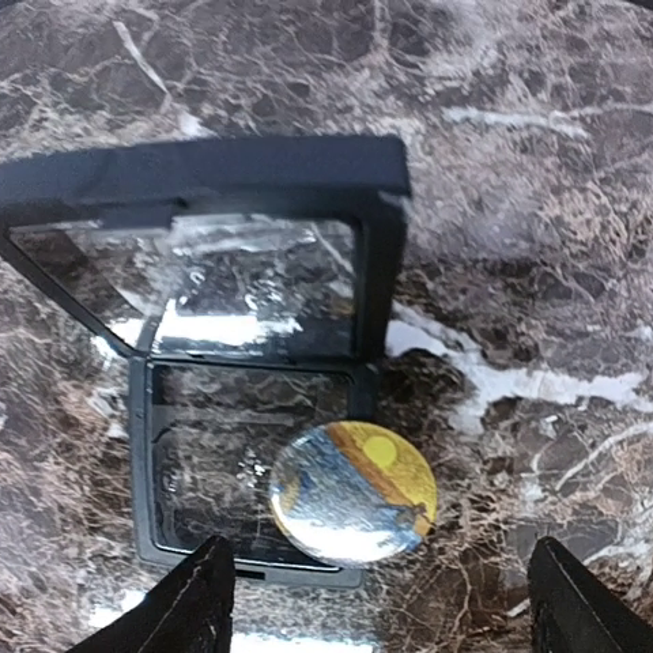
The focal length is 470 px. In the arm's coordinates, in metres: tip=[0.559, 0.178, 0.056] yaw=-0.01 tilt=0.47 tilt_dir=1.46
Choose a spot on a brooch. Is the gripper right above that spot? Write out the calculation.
Brooch: at (354, 493)
Where the gripper would land: (378, 529)
Error right in the image ≈ -0.006 m
Error up in the image ≈ 0.011 m
Image right, in the arm's axes = (cos(yaw), sin(yaw)) = (cos(-0.01), sin(-0.01)) = (1.000, -0.010)
Image up, in the arm's axes = (-sin(yaw), cos(yaw)) = (0.010, 1.000)
Move = error right × image right + error up × image up = -0.006 × (1.000, -0.010) + 0.011 × (0.010, 1.000) = (-0.006, 0.011) m
Goal = tip + move = (0.559, 0.178) + (-0.006, 0.011) = (0.553, 0.189) m
Distance to move = √((-0.006)² + 0.011²) = 0.013 m
Lined up (within 0.02 m)? 0.013 < 0.02, so yes
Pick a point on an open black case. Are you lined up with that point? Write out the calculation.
Open black case: at (250, 408)
Where the gripper would land: (378, 529)
Error right in the image ≈ -0.035 m
Error up in the image ≈ 0.030 m
Image right, in the arm's axes = (cos(yaw), sin(yaw)) = (cos(-0.01), sin(-0.01)) = (1.000, -0.010)
Image up, in the arm's axes = (-sin(yaw), cos(yaw)) = (0.010, 1.000)
Move = error right × image right + error up × image up = -0.035 × (1.000, -0.010) + 0.030 × (0.010, 1.000) = (-0.035, 0.030) m
Goal = tip + move = (0.559, 0.178) + (-0.035, 0.030) = (0.524, 0.208) m
Distance to move = √((-0.035)² + 0.030²) = 0.046 m
Lined up (within 0.02 m)? 0.046 ≥ 0.02, so no
